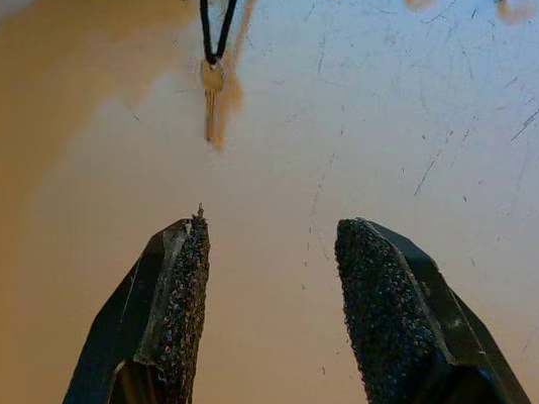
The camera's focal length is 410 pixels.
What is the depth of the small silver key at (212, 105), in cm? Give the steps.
Actual size ≈ 4.6 cm
Opposite edges: (212, 65), (212, 140)
Size in the image = 140 − 65 = 75 px
Depth = focal length × actual size ÷ size in the image = 410 × 4.6 ÷ 75 = 25.1 cm
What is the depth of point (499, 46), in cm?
18.5
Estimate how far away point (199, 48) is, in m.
0.240
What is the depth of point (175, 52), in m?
0.247
